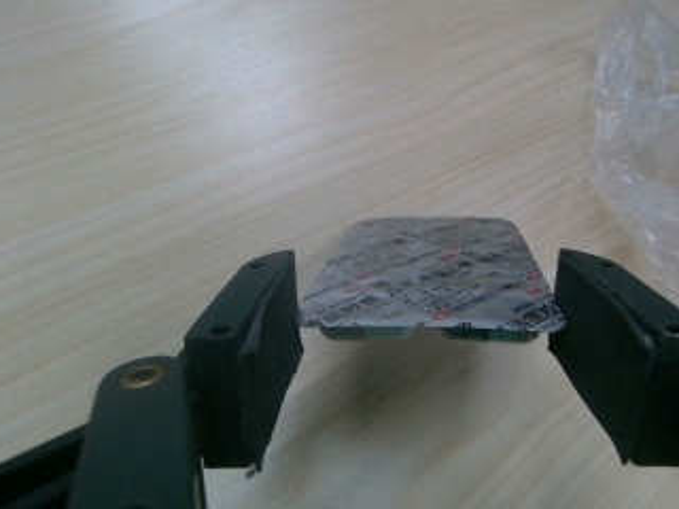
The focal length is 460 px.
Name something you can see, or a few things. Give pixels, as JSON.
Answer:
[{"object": "silver foil blister pack", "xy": [431, 278]}]

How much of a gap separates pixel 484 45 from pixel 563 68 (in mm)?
45

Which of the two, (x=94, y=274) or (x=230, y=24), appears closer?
(x=94, y=274)

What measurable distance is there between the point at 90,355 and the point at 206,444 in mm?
88

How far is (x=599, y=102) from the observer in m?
0.211

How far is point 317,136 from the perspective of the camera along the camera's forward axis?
0.202 meters

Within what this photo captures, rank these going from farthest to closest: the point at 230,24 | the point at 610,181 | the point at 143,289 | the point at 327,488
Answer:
1. the point at 230,24
2. the point at 610,181
3. the point at 143,289
4. the point at 327,488

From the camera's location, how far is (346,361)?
0.143 m

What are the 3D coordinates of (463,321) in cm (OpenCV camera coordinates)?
(2.4, 1.3, 8.5)

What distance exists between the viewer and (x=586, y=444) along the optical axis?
129mm

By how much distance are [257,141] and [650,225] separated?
0.495 feet

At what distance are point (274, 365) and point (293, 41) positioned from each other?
206 millimetres

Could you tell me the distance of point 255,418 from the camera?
0.077 meters

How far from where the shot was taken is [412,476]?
12.5 centimetres

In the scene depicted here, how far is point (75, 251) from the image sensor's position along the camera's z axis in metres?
0.165

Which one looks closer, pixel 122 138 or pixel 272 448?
pixel 272 448

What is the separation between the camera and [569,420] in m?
0.133

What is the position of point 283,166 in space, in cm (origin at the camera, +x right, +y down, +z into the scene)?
(-2.2, -3.6, 19.1)
